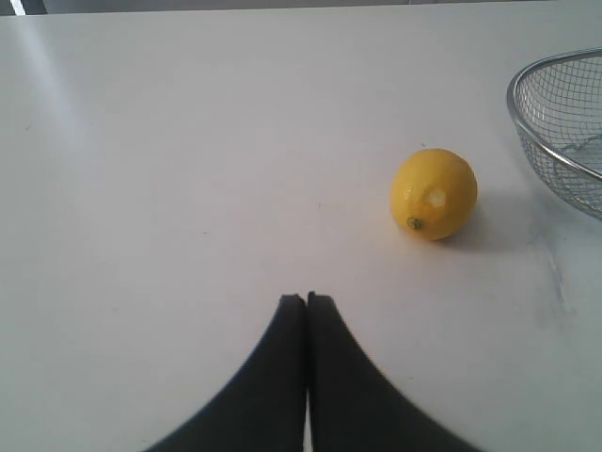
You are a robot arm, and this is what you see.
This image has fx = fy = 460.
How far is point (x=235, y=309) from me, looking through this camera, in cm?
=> 27.6
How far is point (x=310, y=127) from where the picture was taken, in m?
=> 0.430
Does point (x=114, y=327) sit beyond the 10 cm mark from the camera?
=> yes
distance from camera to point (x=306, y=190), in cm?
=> 36.0
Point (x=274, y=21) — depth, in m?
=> 0.631
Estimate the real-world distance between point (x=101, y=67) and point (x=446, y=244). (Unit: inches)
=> 16.9
